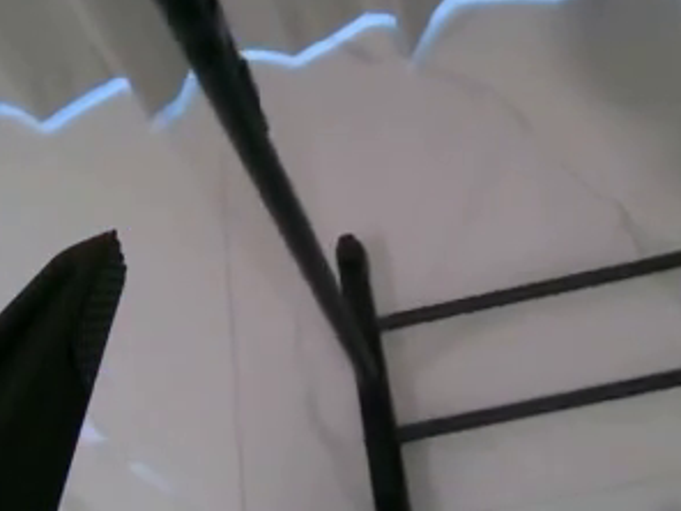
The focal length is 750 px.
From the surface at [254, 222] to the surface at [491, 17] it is 19.1 in.
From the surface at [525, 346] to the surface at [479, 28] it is 20.8 in.
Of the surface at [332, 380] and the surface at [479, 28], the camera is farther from the surface at [479, 28].
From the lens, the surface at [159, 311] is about 39.7 in away.
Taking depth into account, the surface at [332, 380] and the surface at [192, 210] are 13.7 in apart.
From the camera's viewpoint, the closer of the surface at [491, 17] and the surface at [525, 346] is the surface at [525, 346].
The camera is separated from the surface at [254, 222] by 41.5 in.
